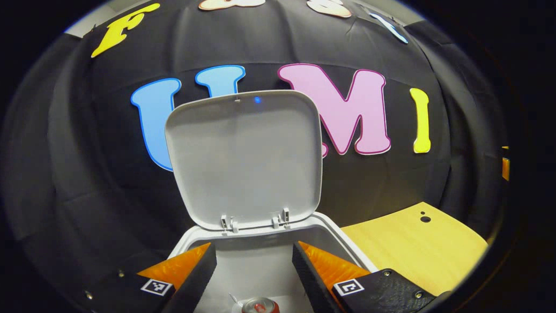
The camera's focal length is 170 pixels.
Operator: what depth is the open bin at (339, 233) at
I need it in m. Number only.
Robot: 0.189
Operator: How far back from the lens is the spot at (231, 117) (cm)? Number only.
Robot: 19.5
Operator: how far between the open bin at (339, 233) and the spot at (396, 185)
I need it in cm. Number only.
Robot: 51.8
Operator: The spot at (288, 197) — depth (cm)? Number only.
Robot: 23.5
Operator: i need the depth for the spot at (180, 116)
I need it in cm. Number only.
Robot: 17.8
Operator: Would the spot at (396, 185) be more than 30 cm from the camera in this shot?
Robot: Yep.
